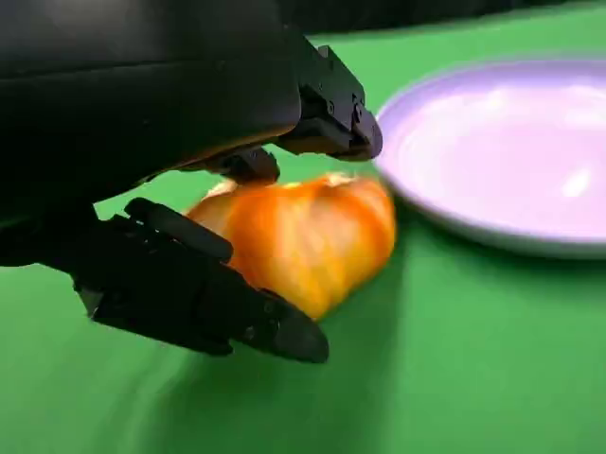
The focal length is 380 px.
Q: I wonder if the point at (427, 316) is further away from the camera than the point at (279, 427).
A: yes
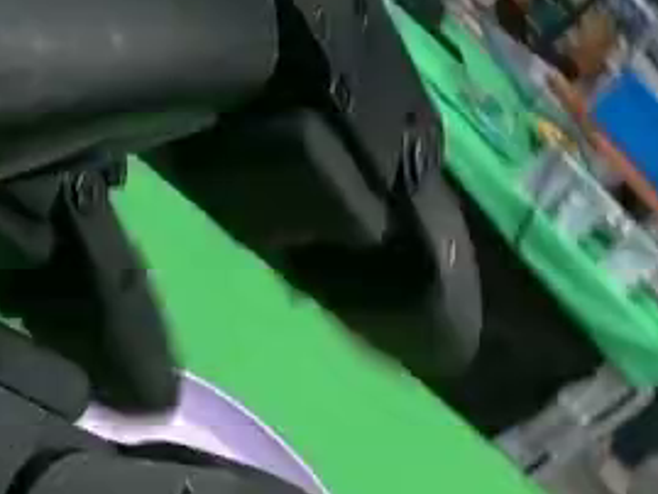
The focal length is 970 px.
Q: I wonder if the point at (534, 169) is further away from the camera than the point at (319, 363).
A: yes
